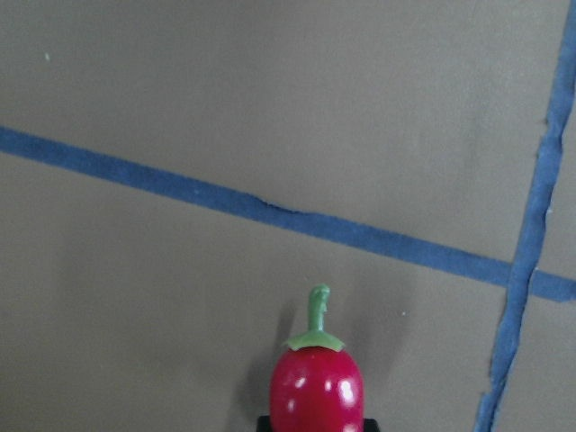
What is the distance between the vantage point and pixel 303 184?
0.170 meters

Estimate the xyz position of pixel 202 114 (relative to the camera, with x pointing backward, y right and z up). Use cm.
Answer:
(-17.3, -3.6, 4.3)

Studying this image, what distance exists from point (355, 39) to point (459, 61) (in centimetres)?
4.4

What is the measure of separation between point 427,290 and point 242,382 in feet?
0.271

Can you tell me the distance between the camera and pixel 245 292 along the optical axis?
169mm

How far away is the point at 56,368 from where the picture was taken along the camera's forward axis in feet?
0.554

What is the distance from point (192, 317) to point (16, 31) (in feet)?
0.465

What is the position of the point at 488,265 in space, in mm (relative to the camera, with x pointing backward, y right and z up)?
(-167, 80, -19)

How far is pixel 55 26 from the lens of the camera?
0.176 m

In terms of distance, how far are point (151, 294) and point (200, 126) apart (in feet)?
0.235

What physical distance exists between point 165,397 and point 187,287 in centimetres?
4.5

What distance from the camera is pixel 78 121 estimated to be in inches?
6.84

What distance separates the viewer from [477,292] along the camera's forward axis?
0.547ft

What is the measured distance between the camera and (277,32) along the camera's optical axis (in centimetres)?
17.4

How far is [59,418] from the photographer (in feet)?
0.551

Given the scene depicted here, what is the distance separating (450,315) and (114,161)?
0.150 metres

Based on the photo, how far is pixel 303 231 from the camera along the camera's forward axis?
169mm

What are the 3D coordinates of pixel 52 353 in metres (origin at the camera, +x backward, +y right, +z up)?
(-0.169, -0.096, -0.055)
